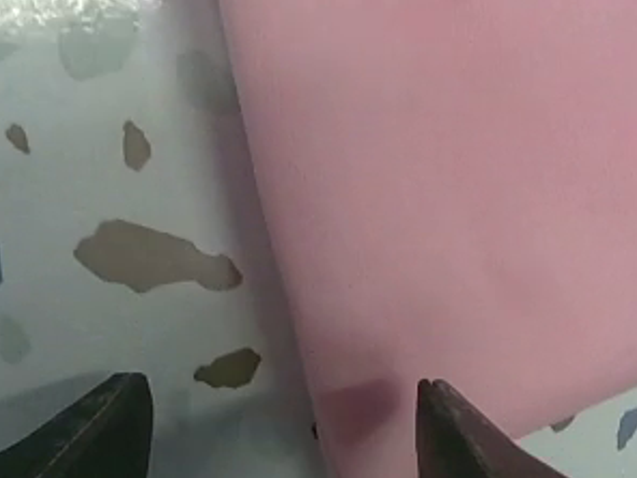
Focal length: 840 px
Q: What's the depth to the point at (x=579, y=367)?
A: around 0.183 m
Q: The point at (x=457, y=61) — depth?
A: around 0.164 m
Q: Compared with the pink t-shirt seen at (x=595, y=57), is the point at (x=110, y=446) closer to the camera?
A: yes
